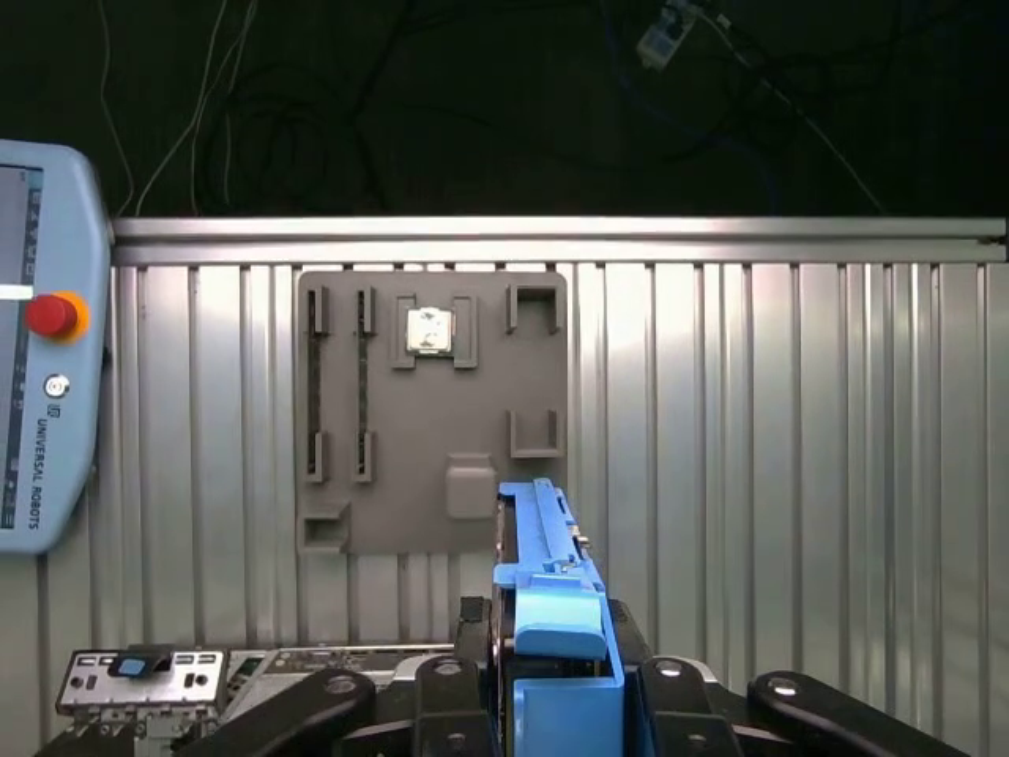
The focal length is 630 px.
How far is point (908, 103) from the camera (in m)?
1.357
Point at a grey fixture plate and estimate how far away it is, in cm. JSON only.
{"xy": [428, 410], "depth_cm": 47.9}
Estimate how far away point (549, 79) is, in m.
1.318
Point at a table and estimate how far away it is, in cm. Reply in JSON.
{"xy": [789, 475], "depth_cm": 50.3}
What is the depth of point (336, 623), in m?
0.484
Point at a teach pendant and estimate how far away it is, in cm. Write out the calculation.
Position in the image: (40, 349)
Edge pixels: (55, 145), (55, 543)
Size in pixels = 543 - 145 = 398 px
Physical size ≈ 28.6 cm
Depth = focal length · physical size / size in pixels = 630 · 28.6 / 398 = 45.3 cm
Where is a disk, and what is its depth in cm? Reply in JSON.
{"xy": [544, 606], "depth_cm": 12.5}
